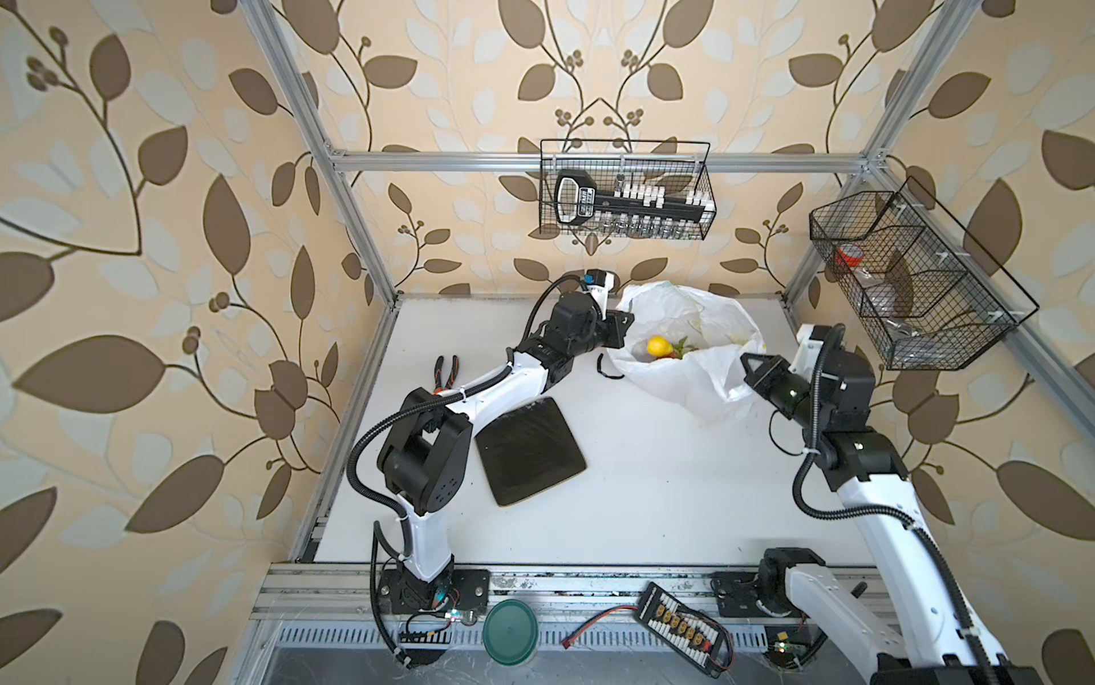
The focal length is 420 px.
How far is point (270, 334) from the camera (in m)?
0.788
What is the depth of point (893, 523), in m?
0.454
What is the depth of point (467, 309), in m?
1.226
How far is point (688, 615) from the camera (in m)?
0.717
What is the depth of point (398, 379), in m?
1.060
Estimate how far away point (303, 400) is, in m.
0.890
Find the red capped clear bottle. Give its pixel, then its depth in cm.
(850, 254), 89.4 cm
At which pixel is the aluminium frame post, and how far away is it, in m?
(278, 45), 0.768 m
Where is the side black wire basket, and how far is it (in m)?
(927, 299), 0.748 m
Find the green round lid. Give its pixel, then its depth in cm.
(510, 627), 63.1 cm
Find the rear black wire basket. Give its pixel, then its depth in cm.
(670, 199), 83.7 cm
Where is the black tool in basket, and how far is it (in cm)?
(578, 202), 86.7 cm
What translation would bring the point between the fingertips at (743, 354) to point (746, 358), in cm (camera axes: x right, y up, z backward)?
-0.3, -0.6, 1.6
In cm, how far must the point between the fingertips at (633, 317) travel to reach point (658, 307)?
8.9
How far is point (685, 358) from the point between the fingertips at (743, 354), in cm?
12.4
